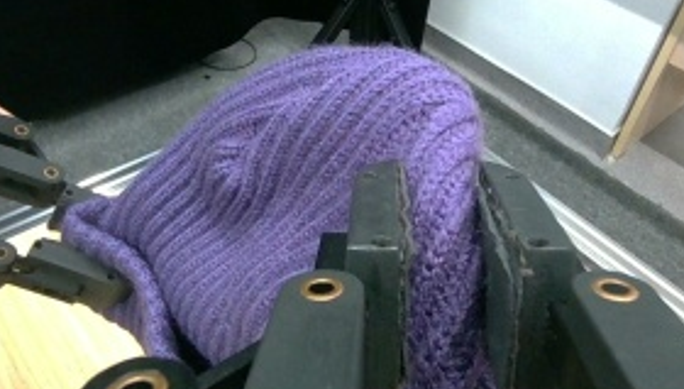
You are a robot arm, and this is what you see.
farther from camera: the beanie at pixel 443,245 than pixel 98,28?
no
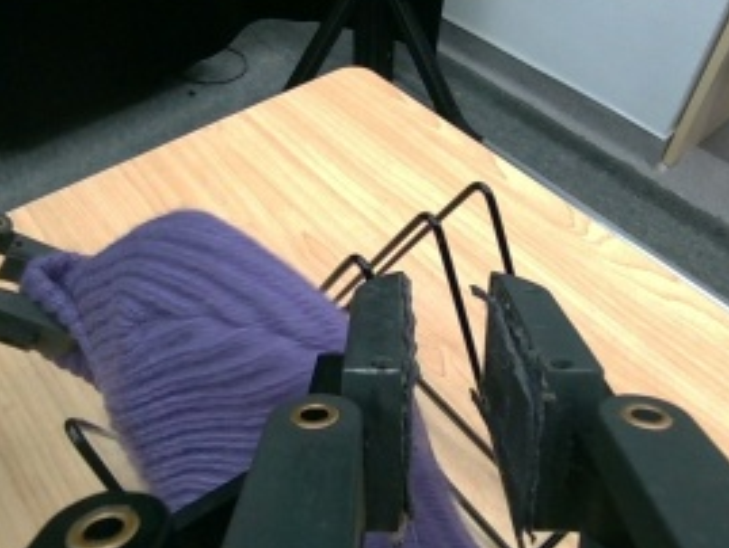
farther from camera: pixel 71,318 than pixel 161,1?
no
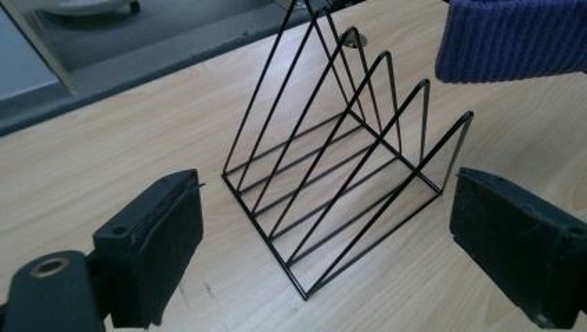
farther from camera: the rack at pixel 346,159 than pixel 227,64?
no
